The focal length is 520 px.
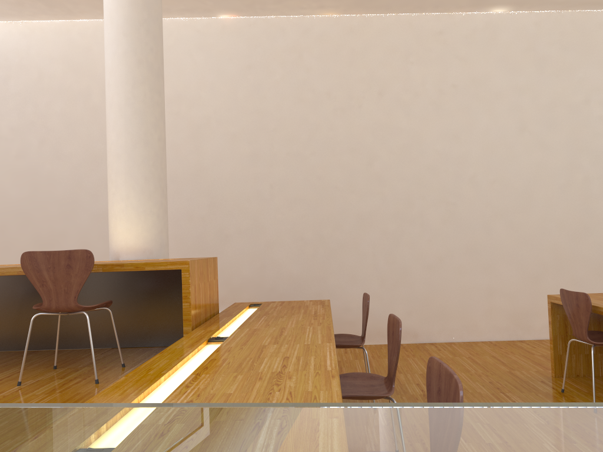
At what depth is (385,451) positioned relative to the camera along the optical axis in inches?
34.1

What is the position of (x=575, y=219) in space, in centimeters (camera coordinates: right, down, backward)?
(279, -7, -531)

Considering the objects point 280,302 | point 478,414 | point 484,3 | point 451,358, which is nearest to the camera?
point 478,414

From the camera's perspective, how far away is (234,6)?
17.3 ft

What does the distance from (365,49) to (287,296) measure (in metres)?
2.71

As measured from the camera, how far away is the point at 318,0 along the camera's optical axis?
17.0 feet

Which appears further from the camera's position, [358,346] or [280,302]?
[280,302]

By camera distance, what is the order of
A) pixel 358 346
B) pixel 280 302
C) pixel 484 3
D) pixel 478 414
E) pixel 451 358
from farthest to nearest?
pixel 484 3 → pixel 451 358 → pixel 280 302 → pixel 358 346 → pixel 478 414

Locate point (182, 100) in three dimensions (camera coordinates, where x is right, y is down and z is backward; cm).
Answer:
(-126, -133, -552)

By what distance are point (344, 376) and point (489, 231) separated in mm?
3340

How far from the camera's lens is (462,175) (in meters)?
5.37

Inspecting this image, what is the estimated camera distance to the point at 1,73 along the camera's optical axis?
5612 millimetres

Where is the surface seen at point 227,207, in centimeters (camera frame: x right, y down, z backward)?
(-78, -19, -546)

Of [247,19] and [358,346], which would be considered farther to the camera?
[247,19]

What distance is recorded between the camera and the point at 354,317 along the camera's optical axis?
537cm

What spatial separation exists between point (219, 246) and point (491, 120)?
10.2 ft

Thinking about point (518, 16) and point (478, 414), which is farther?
point (518, 16)

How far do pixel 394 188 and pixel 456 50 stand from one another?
61.7 inches

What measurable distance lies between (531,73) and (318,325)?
13.1ft

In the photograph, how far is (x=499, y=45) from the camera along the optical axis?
540cm

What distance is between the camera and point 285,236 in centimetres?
543

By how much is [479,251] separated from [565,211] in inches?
37.5

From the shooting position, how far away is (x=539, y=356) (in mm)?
4545
